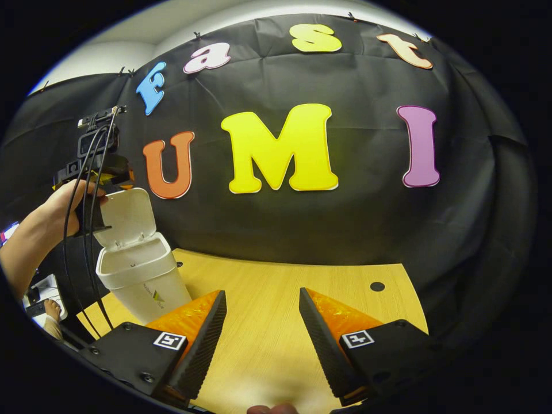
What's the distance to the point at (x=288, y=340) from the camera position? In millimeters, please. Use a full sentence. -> The point at (x=288, y=340) appears at a camera distance of 361 millimeters.
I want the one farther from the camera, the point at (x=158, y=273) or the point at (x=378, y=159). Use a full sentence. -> Of the point at (x=158, y=273) and the point at (x=378, y=159), the one sitting further away is the point at (x=378, y=159).
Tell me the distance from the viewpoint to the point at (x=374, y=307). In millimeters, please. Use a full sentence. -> The distance between the lens and the point at (x=374, y=307) is 431 millimeters.
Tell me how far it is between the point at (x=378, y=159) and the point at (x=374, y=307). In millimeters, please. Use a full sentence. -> The estimated distance from the point at (x=374, y=307) to the point at (x=378, y=159) is 508 millimeters.
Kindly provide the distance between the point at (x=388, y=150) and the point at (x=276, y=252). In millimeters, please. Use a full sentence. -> The distance of the point at (x=388, y=150) from the point at (x=276, y=252) is about 559 millimeters.
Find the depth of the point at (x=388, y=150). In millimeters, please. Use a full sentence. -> Relative to the camera, the point at (x=388, y=150) sits at a depth of 447 millimeters.
